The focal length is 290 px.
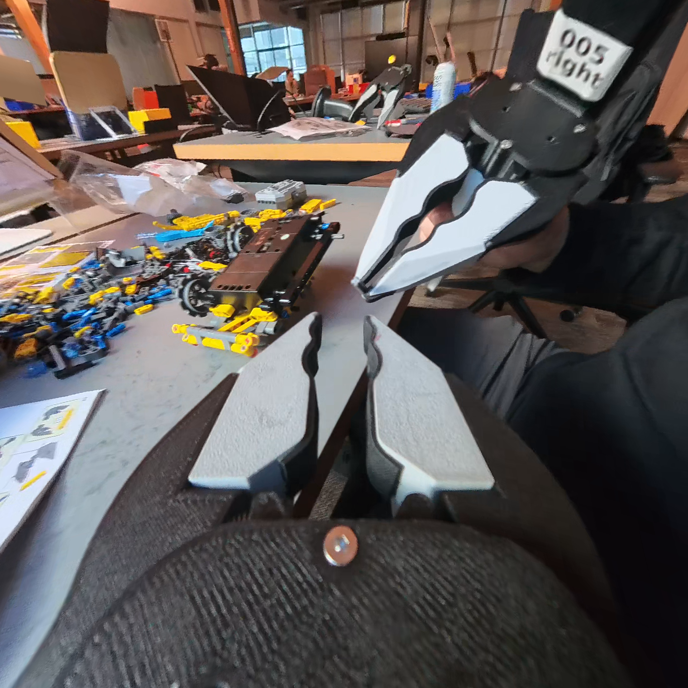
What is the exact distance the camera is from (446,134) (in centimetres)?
16.5

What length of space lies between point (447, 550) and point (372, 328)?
0.268 ft

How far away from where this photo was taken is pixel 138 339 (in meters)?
0.265

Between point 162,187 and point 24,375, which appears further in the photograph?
point 162,187

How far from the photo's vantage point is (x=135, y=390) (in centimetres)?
21.7

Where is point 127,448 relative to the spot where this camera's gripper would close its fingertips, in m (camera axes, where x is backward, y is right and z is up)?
(-0.029, -0.136, -0.080)

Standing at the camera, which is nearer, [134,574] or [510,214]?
[134,574]

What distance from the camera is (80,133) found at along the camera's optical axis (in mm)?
1556

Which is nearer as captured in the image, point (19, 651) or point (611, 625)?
point (611, 625)

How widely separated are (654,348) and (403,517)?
0.199 m

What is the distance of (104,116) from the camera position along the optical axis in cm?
158.6

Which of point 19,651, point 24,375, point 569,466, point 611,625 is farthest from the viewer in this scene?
point 24,375

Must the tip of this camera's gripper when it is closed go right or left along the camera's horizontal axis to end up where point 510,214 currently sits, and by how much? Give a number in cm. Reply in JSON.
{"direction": "right", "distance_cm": 8.7}

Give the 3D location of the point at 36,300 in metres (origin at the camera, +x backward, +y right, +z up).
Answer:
(-0.321, -0.342, 0.049)

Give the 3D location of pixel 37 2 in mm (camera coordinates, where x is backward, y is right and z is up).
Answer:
(-4233, -4501, 5010)

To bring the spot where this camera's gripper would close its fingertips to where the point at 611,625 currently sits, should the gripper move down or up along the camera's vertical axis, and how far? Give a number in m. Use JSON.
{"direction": "down", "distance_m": 0.059}

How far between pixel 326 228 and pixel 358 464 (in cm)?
21.1

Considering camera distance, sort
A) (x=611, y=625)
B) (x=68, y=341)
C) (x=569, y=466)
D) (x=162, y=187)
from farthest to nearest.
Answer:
(x=162, y=187)
(x=68, y=341)
(x=569, y=466)
(x=611, y=625)

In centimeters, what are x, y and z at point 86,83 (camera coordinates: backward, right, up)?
(-145.1, -129.6, 131.0)

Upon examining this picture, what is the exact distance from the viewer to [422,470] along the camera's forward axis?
2.59 inches

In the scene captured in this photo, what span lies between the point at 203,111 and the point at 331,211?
17.292 feet

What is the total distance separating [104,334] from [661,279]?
1.653ft

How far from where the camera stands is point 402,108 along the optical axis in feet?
2.640

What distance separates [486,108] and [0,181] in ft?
2.161

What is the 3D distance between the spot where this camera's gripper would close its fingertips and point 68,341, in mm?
266

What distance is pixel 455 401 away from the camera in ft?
0.274

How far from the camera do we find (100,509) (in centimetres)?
15.4
